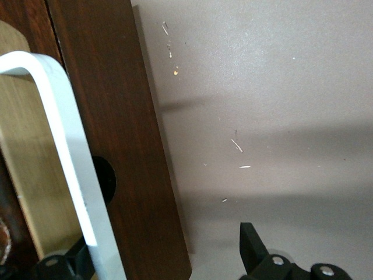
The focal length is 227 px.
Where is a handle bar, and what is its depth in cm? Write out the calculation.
Location: (64, 158)
Edge pixels: (22, 51), (118, 251)
Size in the image = sqrt((118 - 22)^2 + (251 - 51)^2) = 222 px
Physical size: about 11.5 cm
Distance = focal length * physical size / size in the image = 227 * 11.5 / 222 = 11.8 cm
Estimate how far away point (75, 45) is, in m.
0.153
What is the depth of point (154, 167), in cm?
23.5
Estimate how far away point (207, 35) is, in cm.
21.9
